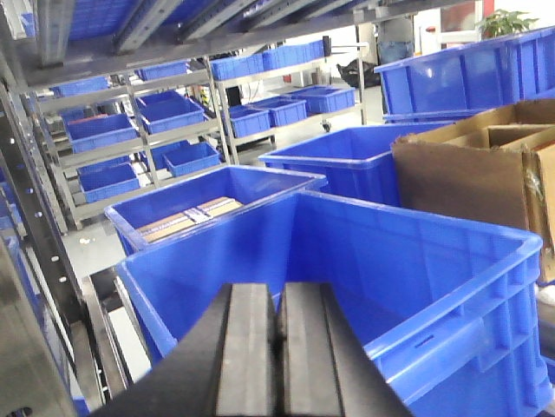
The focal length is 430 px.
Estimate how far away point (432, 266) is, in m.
0.47
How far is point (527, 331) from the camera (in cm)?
35.9
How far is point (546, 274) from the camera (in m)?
0.57
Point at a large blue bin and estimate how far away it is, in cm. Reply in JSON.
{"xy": [253, 186], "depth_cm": 100.8}
